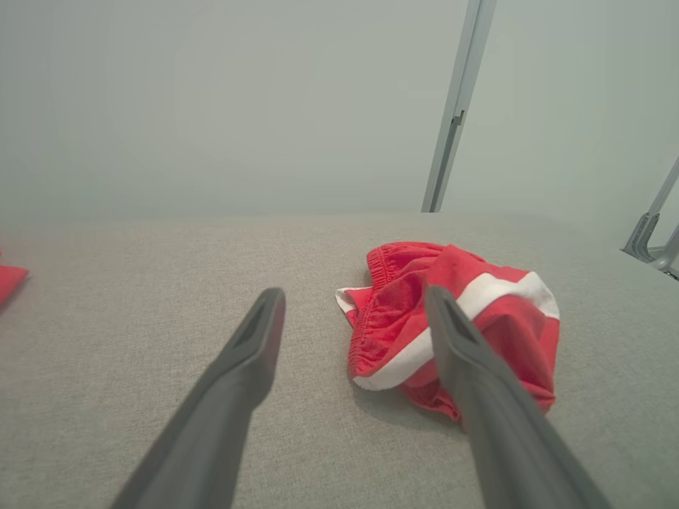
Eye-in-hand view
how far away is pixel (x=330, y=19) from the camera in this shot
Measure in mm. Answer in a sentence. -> In camera coordinates, pixel (x=330, y=19) has a depth of 665 millimetres.
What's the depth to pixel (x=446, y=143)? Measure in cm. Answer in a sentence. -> Pixel (x=446, y=143) is at a depth of 86.7 centimetres.
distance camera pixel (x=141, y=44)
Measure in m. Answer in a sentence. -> Pixel (x=141, y=44) lies at roughly 0.602 metres from the camera.
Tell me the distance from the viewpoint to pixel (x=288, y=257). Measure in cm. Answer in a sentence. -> The z-distance from the camera to pixel (x=288, y=257) is 38.2 centimetres.
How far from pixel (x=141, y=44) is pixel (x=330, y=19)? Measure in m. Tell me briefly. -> Straight-line distance, pixel (x=330, y=19) to pixel (x=141, y=44): 0.325 metres.
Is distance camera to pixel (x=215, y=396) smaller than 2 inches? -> No
